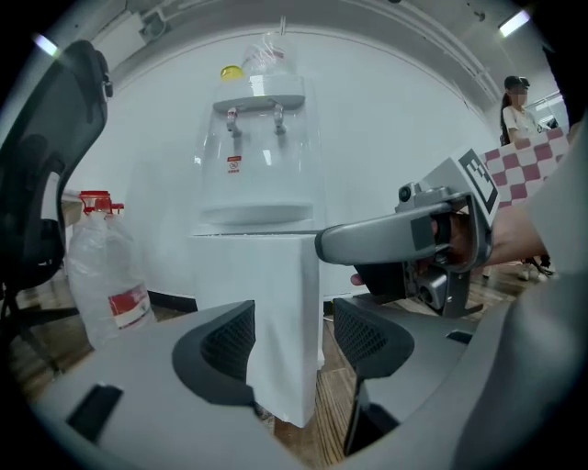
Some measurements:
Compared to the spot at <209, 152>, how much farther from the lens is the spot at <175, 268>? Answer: 277 mm behind.
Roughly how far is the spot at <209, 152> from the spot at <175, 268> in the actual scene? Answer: That's roughly 593 mm.
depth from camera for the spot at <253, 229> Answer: 266 mm from the camera.
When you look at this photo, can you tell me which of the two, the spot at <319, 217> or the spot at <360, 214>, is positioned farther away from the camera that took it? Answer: The spot at <360, 214> sits farther back.
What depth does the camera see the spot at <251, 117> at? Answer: Maybe 283 mm.
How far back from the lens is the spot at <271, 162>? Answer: 294 mm.
